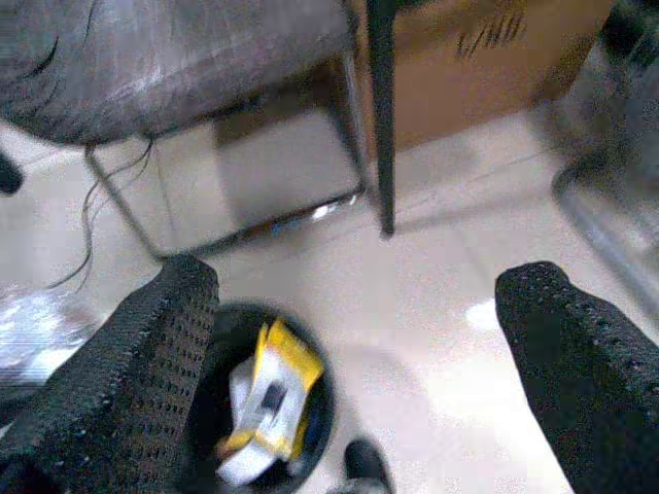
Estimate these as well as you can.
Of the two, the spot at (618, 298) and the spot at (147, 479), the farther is the spot at (618, 298).
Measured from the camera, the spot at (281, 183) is 37.3 inches away.
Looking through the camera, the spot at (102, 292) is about 35.0 inches away.
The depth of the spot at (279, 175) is 37.7 inches.
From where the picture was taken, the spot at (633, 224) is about 31.8 inches away.
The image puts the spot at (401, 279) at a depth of 32.3 inches.
